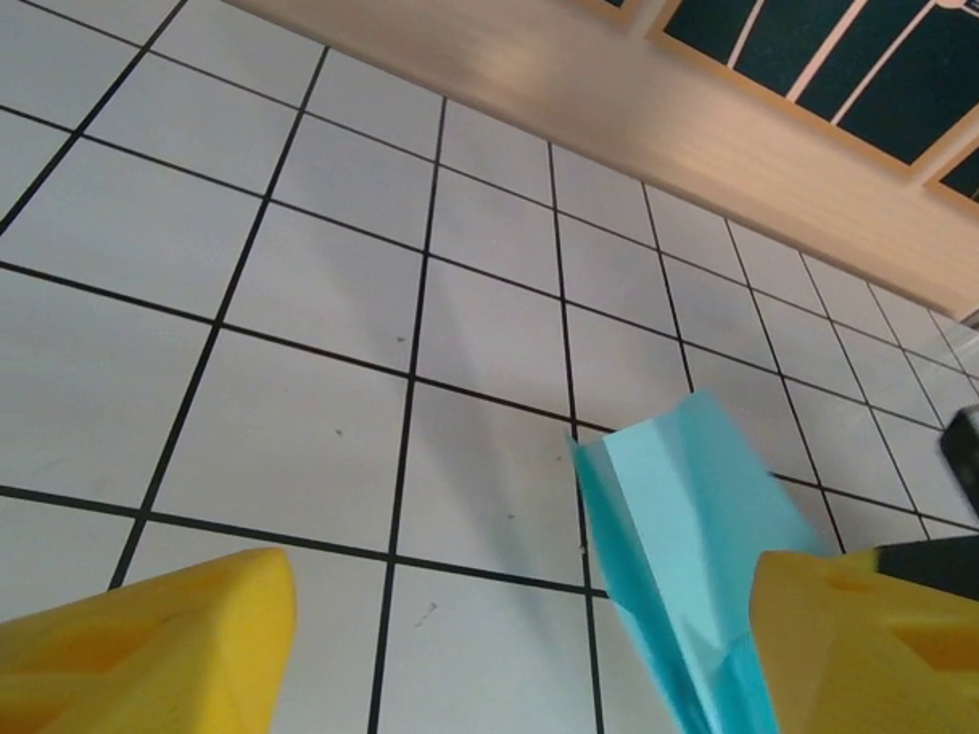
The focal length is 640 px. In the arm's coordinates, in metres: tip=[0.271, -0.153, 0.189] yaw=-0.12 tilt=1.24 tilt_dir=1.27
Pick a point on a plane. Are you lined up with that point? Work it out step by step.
Plane: at (693, 509)
Spot straight below the gripper: below the image
Offset right in the image ≈ 0.133 m
Offset up in the image ≈ 0.092 m
Image right, in the arm's axes = (cos(yaw), sin(yaw)) = (cos(-0.12), sin(-0.12)) = (0.993, -0.120)
Image up, in the arm's axes = (-sin(yaw), cos(yaw)) = (0.120, 0.993)
Move = offset right × image right + offset up × image up = 0.133 × (0.993, -0.120) + 0.092 × (0.120, 0.993) = (0.143, 0.075) m
New position = tip + move = (0.271, -0.153) + (0.143, 0.075) = (0.414, -0.078) m
Length of the move = √(0.143² + 0.075²) = 0.161 m
Lined up (within 0.02 m)? 0.161 ≥ 0.02, so no
